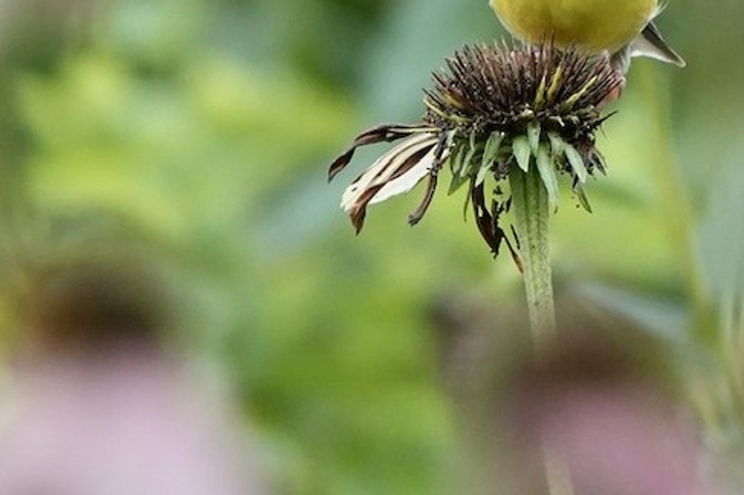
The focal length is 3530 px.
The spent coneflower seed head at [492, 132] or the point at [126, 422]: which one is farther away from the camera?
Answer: The spent coneflower seed head at [492, 132]
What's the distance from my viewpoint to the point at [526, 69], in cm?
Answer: Around 87.8 centimetres
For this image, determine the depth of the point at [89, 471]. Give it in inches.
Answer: Around 26.1 inches
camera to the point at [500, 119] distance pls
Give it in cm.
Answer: Around 86.6 centimetres
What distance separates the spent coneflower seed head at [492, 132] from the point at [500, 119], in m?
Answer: Around 0.004 metres
